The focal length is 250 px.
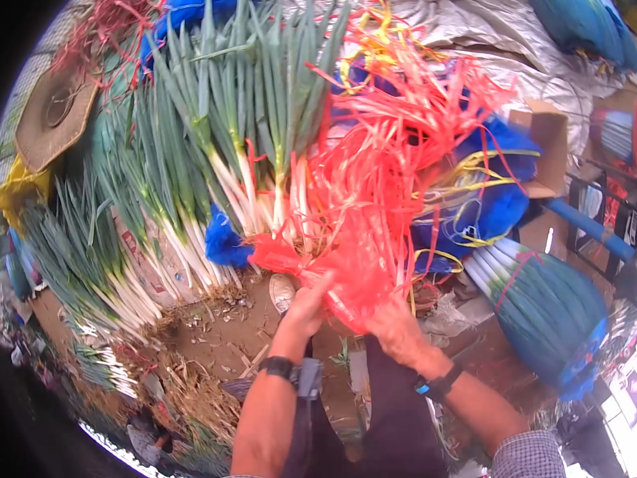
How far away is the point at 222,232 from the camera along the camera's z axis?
728 mm

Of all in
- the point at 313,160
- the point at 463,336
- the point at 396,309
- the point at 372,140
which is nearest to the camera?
the point at 396,309

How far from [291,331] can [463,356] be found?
4.316 ft

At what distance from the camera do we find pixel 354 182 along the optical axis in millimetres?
570

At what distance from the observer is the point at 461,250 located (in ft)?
2.403

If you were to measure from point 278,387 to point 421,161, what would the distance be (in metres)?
0.581

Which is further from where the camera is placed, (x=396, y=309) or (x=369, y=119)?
(x=369, y=119)

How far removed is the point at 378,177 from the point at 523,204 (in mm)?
508

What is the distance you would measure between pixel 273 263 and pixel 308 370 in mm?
232

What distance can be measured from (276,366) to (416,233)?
0.543 metres

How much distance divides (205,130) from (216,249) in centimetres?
38.0

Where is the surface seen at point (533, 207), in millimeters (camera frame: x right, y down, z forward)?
(843, -135, 689)

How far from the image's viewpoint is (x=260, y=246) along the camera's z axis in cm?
49.3

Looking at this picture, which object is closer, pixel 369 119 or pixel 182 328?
pixel 369 119

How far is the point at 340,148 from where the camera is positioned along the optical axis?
613 millimetres

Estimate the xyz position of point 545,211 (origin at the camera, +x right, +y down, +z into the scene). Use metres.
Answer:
(0.927, -0.129, 0.682)

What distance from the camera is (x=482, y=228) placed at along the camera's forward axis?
0.638m

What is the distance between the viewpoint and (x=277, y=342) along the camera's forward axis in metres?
0.392

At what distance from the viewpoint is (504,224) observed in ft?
2.045

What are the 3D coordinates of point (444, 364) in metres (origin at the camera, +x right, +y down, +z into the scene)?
(0.214, 0.221, 0.347)

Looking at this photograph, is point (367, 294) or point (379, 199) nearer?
point (367, 294)

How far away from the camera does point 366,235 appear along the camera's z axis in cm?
53.0

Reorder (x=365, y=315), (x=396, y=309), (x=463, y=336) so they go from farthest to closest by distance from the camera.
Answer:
1. (x=463, y=336)
2. (x=365, y=315)
3. (x=396, y=309)
